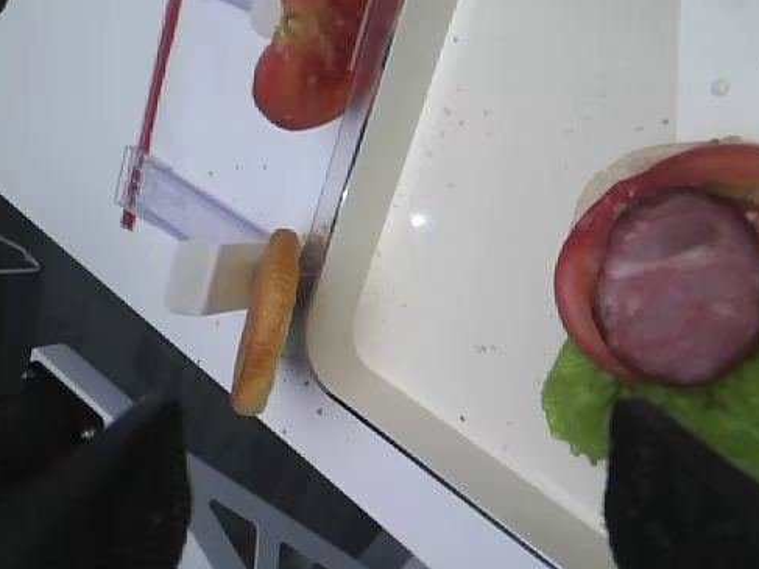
1. What lateral correction lines the TCP up with the red strip? In millimeters, please. No need to be exact.
left: 126
2. Looking at the wrist camera feed, what's the up/down separation between the red strip and the gripper's pointing line? In millimeters, please. No need to be exact.
up: 42
